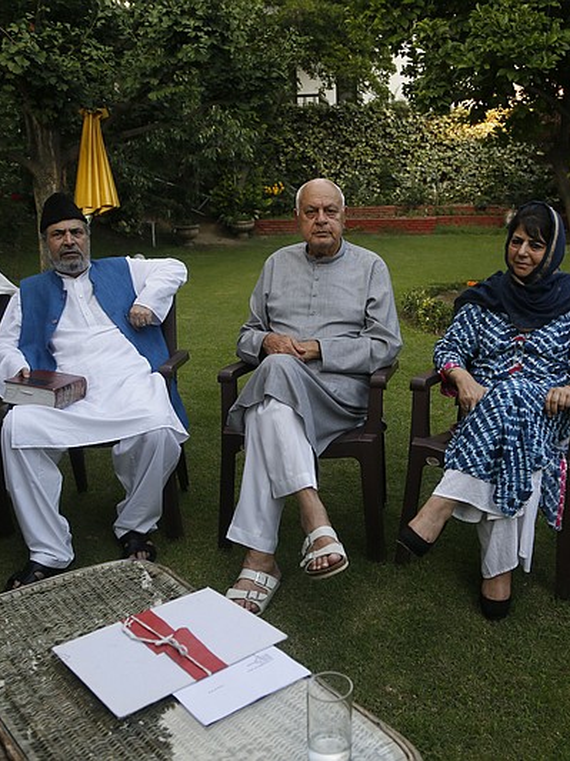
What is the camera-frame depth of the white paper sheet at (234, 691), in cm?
184.2
